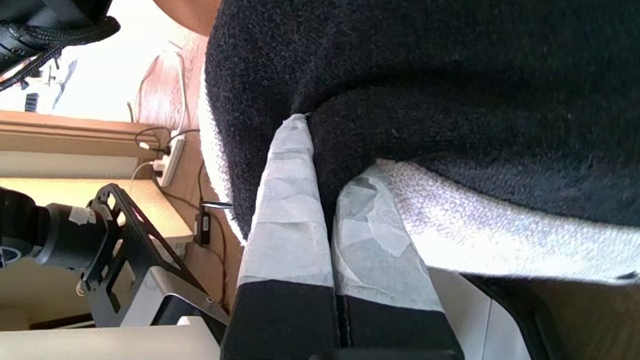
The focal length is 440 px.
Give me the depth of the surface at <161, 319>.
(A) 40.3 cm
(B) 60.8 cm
(B) 60.8 cm
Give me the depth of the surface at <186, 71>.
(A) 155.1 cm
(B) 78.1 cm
(A) 155.1 cm
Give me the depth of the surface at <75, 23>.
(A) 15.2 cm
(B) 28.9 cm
(B) 28.9 cm
